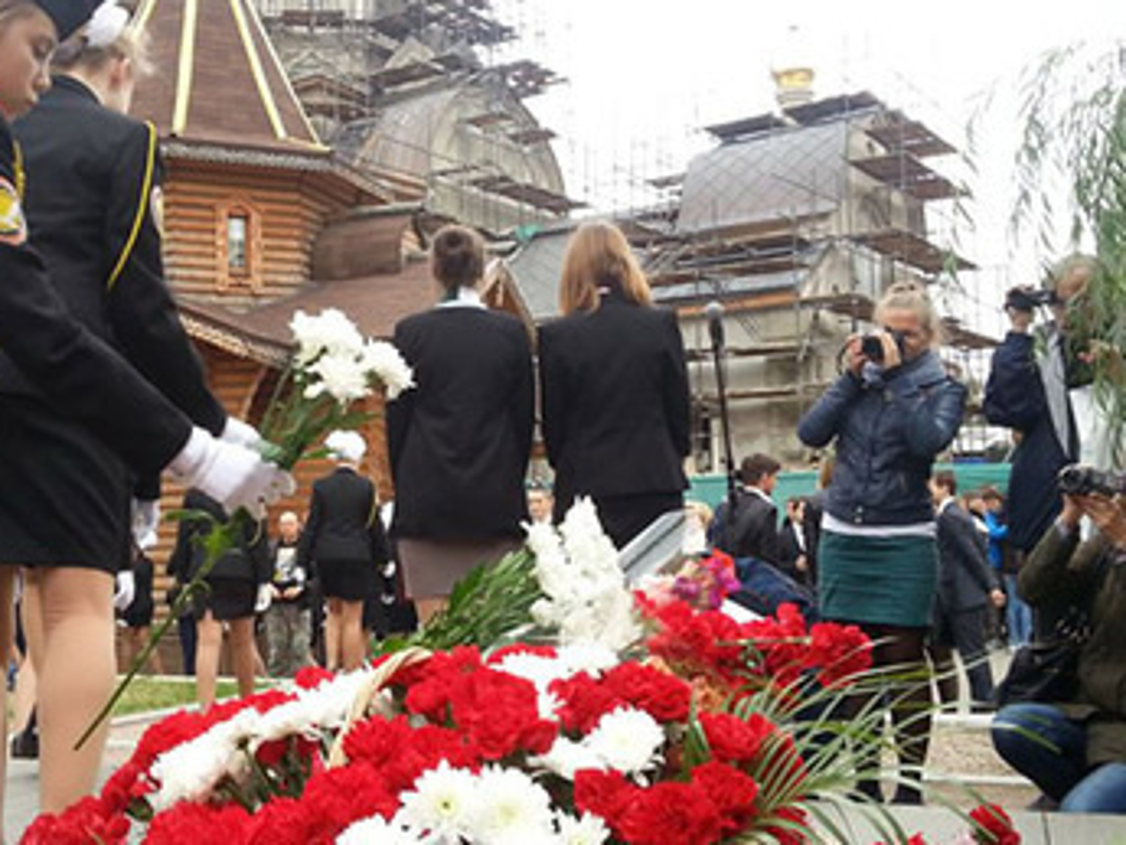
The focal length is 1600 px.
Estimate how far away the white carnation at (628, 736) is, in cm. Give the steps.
Edges: (599, 718), (655, 764)
Physical size ~ 7.8 cm
Size in the image = sqrt((655 - 599)**2 + (764 - 718)**2) = 72 px
Depth = focal length * physical size / size in the image = 1600 * 7.8 / 72 = 173.3 cm
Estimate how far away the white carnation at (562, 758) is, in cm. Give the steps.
Edges: (530, 761), (605, 768)
Physical size ~ 8.1 cm
Size in the image = sqrt((605 - 530)**2 + (768 - 761)**2) = 75 px
Depth = focal length * physical size / size in the image = 1600 * 8.1 / 75 = 172.8 cm
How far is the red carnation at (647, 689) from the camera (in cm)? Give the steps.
Edges: (607, 671), (689, 714)
Physical size ~ 10.5 cm
Size in the image = sqrt((689 - 607)**2 + (714 - 671)**2) = 93 px
Depth = focal length * physical size / size in the image = 1600 * 10.5 / 93 = 180.6 cm
